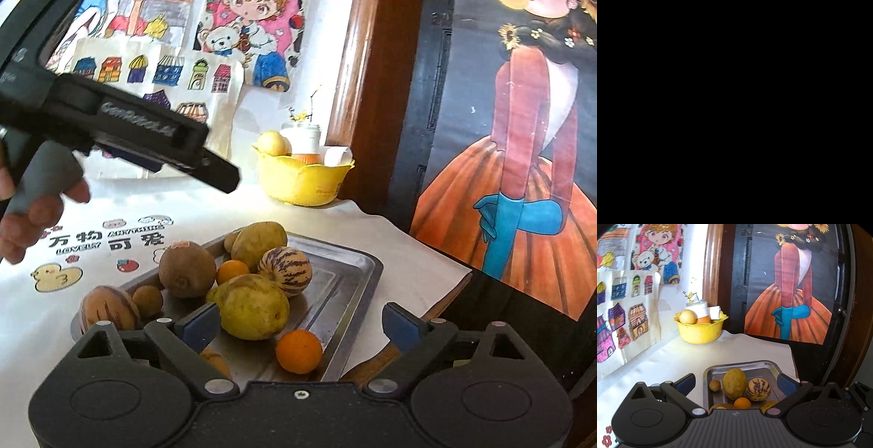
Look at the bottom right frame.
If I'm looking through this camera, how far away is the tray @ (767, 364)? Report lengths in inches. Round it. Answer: 14 in
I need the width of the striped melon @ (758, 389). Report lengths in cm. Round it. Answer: 5 cm
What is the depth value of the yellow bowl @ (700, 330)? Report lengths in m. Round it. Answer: 0.42 m
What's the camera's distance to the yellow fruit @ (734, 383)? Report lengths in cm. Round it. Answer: 25 cm
